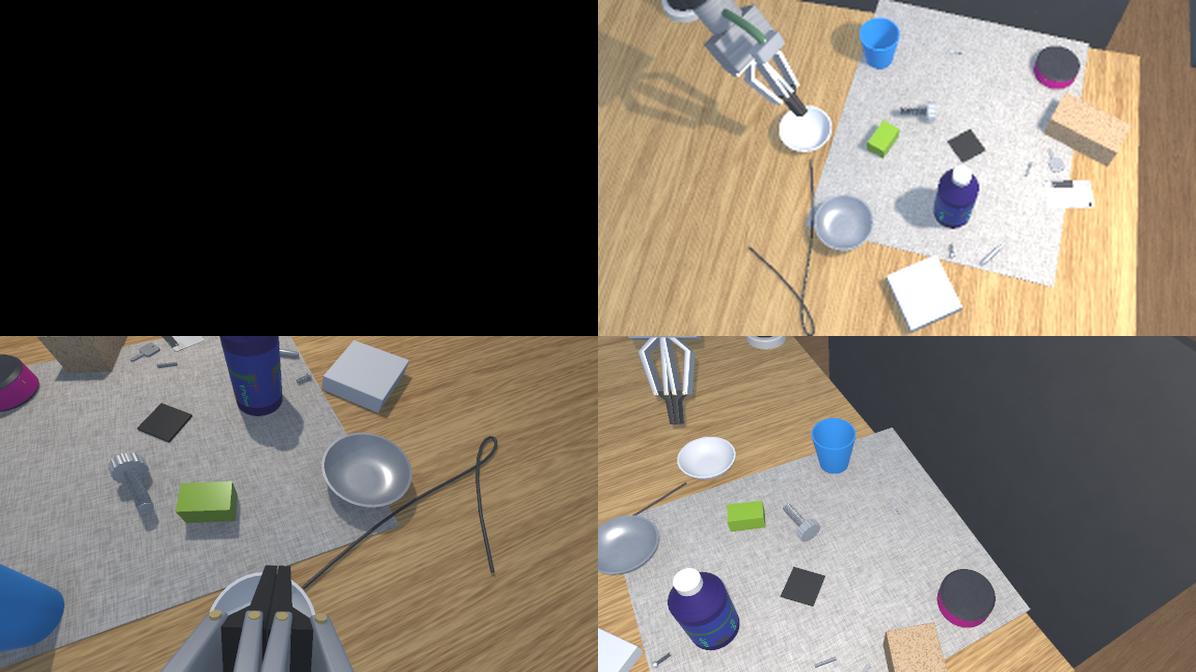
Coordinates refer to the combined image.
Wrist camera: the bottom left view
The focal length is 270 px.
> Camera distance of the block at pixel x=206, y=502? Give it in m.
0.281 m
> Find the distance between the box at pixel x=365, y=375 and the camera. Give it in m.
0.383 m
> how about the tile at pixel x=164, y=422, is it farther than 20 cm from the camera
yes
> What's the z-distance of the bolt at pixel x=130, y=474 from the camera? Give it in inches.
11.8 in
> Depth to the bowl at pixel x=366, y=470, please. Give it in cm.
33.0 cm
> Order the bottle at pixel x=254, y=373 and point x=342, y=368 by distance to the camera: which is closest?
the bottle at pixel x=254, y=373
